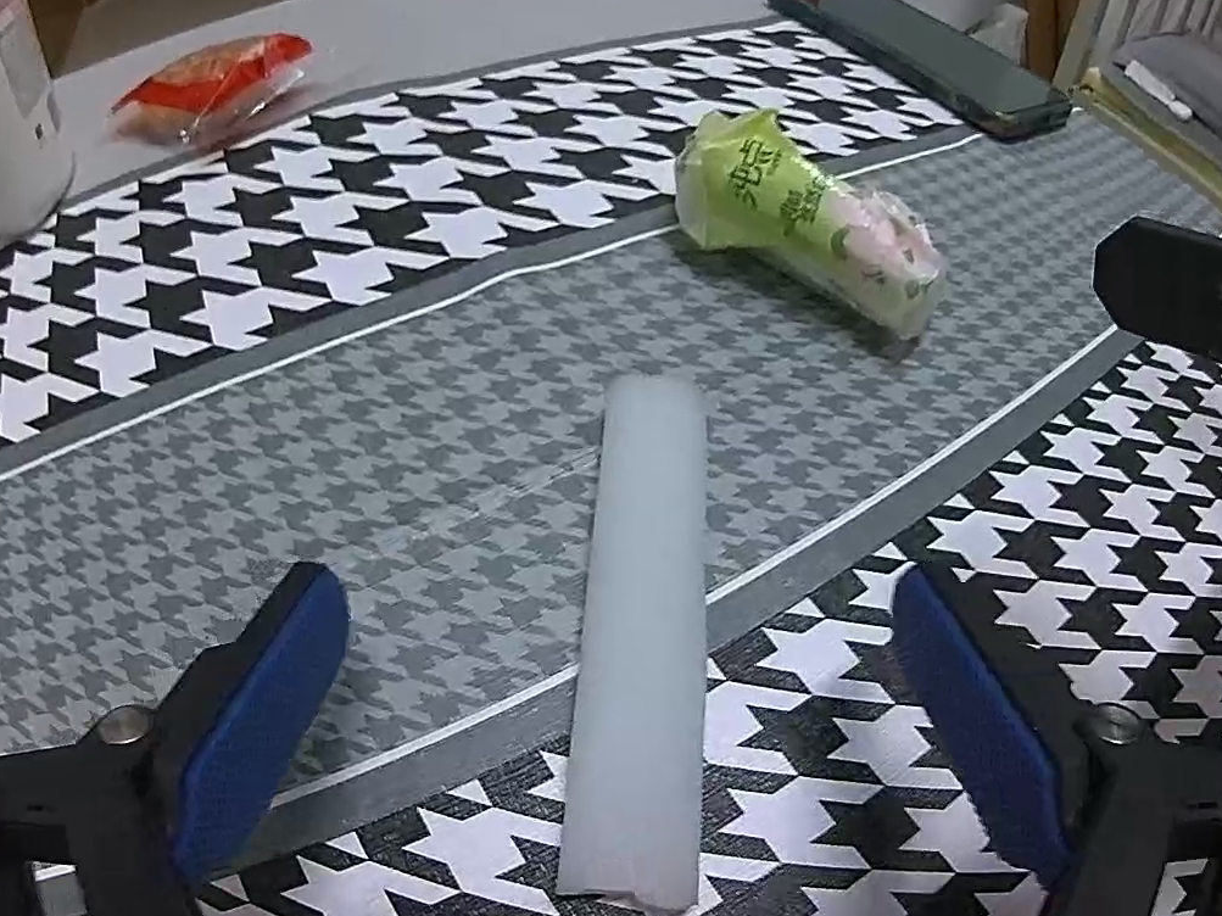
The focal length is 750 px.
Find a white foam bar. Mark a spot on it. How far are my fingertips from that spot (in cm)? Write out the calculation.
Where the fingertips would meet: pixel (616, 554), depth ≈ 13.1 cm
White foam bar: pixel (642, 669), depth ≈ 12.1 cm
Ahead = object depth - fingertip depth = 12.1 - 13.1 = -1.0 cm
Right of the fingertips ≈ 0.4 cm
Down from the fingertips ≈ 1.8 cm
Straight-line distance = √(ahead² + right² + down²) = √((-1.0)² + 0.4² + 1.8²) = 2.1 cm
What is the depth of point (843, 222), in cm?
18.2
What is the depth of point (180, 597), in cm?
13.3
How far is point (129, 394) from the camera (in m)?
0.169
